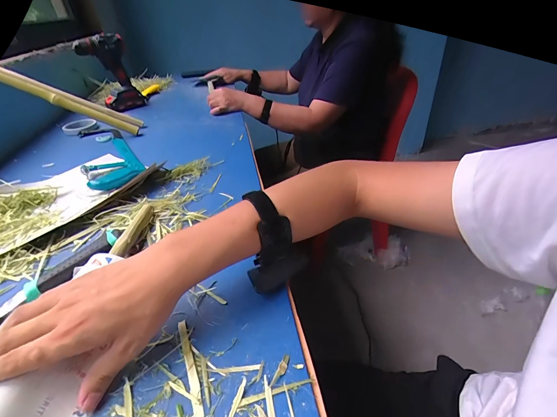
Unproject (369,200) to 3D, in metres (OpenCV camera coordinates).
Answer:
(0.109, -0.010, 0.367)

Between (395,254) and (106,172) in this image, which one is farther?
(395,254)

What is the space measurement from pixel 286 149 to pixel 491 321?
3.506ft

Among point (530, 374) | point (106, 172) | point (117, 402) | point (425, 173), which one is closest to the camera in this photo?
point (530, 374)

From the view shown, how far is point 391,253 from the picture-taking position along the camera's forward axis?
1.396m

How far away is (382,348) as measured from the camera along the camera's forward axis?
125.8cm

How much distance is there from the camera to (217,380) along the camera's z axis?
10.98 inches

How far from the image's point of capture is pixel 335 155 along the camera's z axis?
1287 mm

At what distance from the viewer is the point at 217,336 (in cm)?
31.5

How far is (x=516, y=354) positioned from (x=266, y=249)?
133.8 cm

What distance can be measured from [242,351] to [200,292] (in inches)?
3.65

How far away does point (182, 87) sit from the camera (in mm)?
1225

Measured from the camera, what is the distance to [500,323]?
1208mm

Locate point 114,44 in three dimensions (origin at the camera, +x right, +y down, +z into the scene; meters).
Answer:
(-0.492, -0.492, 0.917)

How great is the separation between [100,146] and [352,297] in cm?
112.5

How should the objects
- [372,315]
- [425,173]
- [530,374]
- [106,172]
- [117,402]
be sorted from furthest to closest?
[372,315] > [106,172] > [425,173] > [117,402] > [530,374]

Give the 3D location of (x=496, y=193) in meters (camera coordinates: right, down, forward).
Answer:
(0.185, -0.012, 0.260)

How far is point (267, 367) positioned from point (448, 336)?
4.060 ft

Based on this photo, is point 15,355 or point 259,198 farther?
point 259,198

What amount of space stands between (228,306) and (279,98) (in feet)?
3.730

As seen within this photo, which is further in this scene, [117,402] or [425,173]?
[425,173]

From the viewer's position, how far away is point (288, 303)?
13.56 inches

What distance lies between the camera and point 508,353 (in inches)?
46.14
